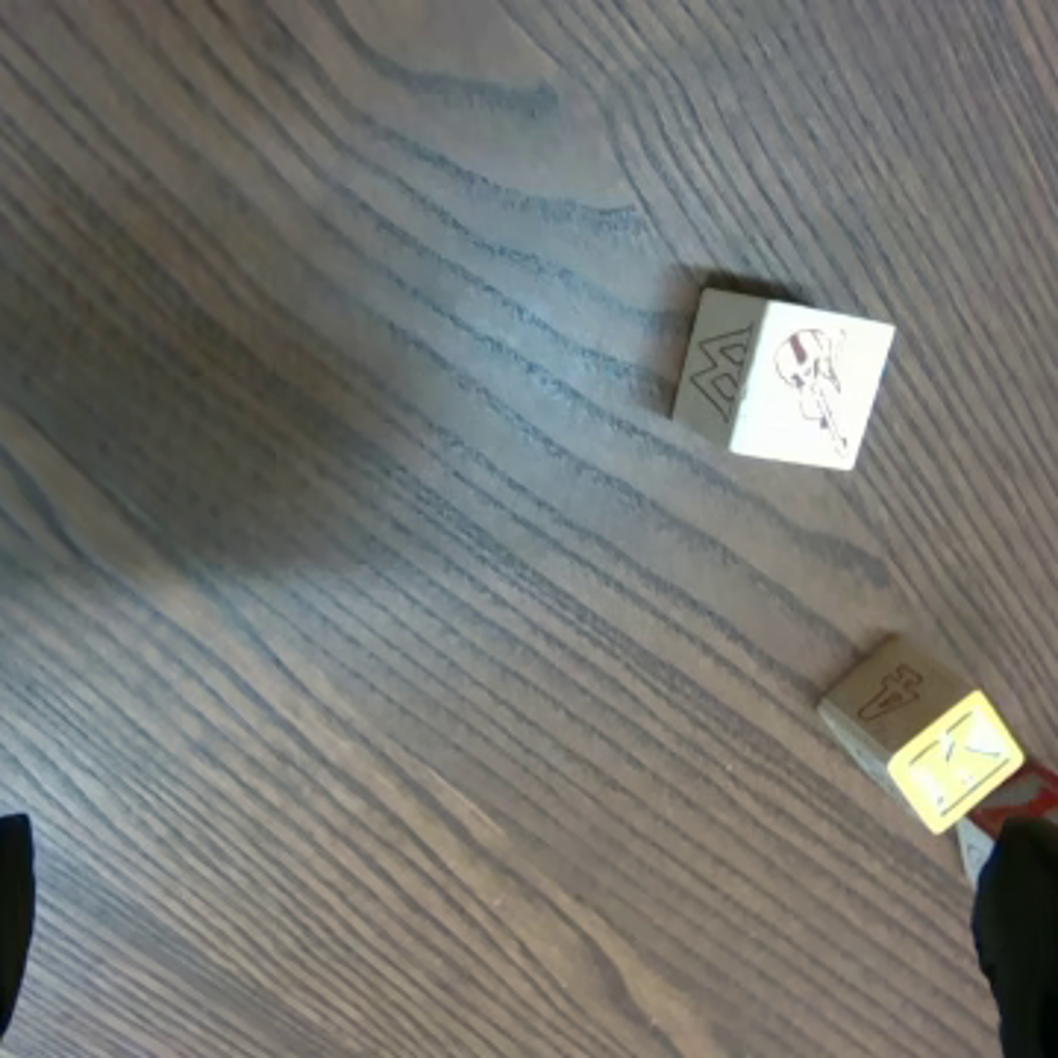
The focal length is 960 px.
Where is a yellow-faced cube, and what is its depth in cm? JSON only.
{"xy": [912, 718], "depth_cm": 22.8}
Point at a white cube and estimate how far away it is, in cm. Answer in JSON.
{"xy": [780, 380], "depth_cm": 18.7}
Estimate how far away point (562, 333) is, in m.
0.205
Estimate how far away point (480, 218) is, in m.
0.194
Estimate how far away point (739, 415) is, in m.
0.188
